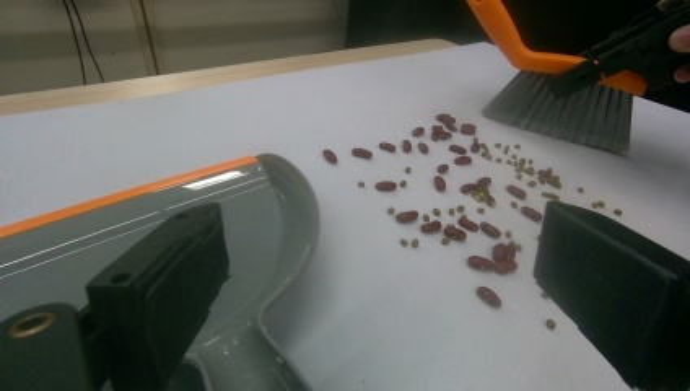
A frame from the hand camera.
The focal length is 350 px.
Find the distance between the spot at <526, 316> and the camera. In cm, please.
Answer:
19.4
Tell me if the spot at <602, 258> is beyond 20 centimeters from the camera.
Answer:
no
What distance is the spot at <266, 74> from the camera at in cm?
Answer:
46.6
Is it the case that the spot at <69, 72> lies farther from the camera than the spot at <197, 297>?
Answer:
yes
From the camera, how far is the spot at <200, 287> in cm?
Answer:
7.7
distance camera the spot at <191, 263>
In cm, please.
Answer:
7.4
Give me the direct distance from the spot at <602, 258> to the spot at <197, 297>. In cm, please.
Answer:
8.6
